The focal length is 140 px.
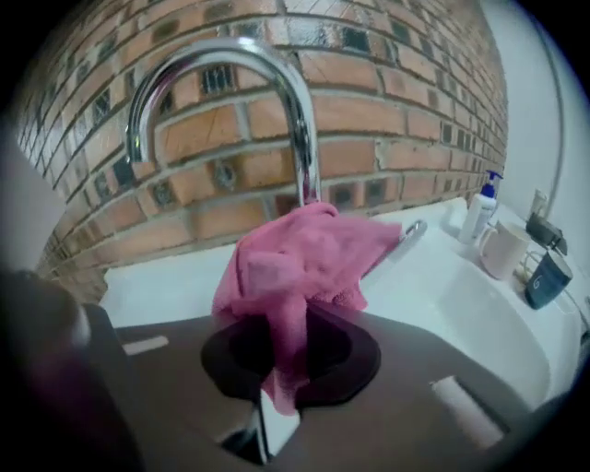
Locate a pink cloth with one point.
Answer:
(300, 263)

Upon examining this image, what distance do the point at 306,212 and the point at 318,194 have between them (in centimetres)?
1.9

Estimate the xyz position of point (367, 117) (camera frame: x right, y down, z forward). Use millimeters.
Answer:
(96, -156, 144)

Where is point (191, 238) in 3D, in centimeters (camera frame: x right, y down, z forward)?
(-15.9, 0.8, 18.3)

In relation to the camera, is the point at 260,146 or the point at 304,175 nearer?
the point at 304,175

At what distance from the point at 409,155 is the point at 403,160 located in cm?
1.9

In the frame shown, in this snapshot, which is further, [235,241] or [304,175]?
[235,241]

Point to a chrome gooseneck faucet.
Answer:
[277, 83]

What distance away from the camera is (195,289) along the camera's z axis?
17.6 centimetres

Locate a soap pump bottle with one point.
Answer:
[482, 207]

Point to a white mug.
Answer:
[503,249]

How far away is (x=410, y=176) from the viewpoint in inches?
8.06

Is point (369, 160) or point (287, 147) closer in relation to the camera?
point (287, 147)

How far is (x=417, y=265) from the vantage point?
17.9 centimetres

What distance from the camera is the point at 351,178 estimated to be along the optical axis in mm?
188

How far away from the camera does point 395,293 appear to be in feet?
0.512

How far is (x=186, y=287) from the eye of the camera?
0.176 m

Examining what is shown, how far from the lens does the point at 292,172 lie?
168 mm

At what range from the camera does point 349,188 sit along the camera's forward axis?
19.6 centimetres

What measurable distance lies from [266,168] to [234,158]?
0.040 m

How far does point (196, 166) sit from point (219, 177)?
0.105 ft

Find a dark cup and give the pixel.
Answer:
(549, 279)
